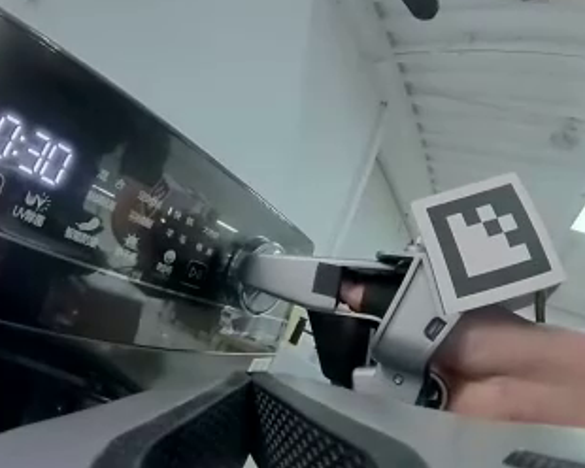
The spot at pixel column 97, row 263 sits 5.2 inches from the camera.
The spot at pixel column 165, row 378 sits 7.1 inches from the camera.
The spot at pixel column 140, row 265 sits 6.1 inches from the camera.
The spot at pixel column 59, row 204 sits 4.4 inches from the camera.
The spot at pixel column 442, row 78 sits 79.9 inches from the camera.
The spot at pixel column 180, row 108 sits 36.6 inches from the camera.
